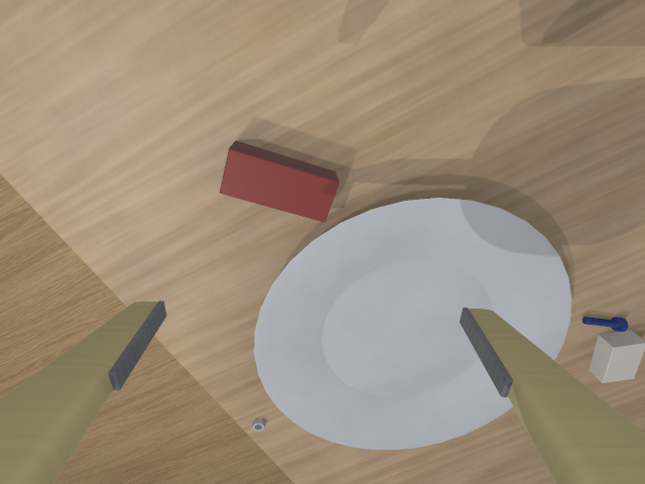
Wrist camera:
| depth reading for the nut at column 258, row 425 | 316 mm |
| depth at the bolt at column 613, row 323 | 282 mm |
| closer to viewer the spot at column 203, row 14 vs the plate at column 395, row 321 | The spot at column 203, row 14 |
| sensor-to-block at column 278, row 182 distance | 196 mm |
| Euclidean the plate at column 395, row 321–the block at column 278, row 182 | 144 mm |
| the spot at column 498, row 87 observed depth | 205 mm |
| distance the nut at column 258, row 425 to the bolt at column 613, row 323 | 307 mm |
